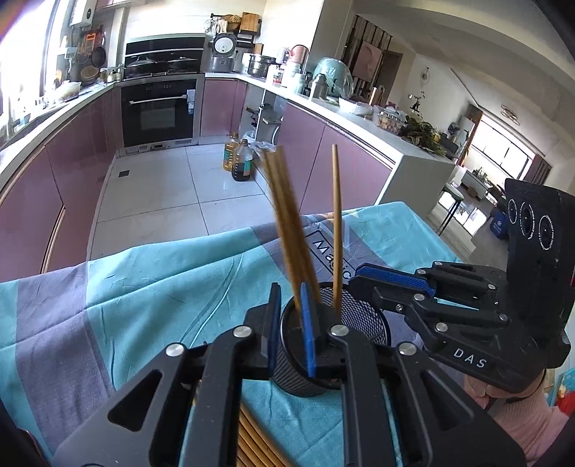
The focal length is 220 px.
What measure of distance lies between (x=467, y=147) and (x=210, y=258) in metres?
6.563

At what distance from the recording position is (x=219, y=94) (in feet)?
5.977

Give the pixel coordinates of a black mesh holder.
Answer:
[359, 316]

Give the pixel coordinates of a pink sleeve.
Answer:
(521, 413)

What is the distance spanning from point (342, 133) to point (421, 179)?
38.3 cm

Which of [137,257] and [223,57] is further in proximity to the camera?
[223,57]

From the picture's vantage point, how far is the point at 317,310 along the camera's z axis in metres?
0.096

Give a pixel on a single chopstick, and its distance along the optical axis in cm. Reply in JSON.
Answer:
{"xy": [337, 216], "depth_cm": 16.7}

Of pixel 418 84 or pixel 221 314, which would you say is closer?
pixel 221 314

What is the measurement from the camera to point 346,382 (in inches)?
2.13

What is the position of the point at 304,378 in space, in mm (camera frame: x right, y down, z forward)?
(10, 94, 121)

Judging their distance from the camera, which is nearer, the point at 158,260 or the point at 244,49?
the point at 158,260

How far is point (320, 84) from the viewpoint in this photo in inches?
43.17

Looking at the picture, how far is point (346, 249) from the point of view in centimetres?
35.3

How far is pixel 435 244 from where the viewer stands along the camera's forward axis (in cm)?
42.2

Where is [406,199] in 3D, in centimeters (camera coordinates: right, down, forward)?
(49.7, -14.1, 83.6)

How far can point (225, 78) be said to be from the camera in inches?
67.89

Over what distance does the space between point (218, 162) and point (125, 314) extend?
194.9cm

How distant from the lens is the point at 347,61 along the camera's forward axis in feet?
8.900

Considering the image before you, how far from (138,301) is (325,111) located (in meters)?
0.978
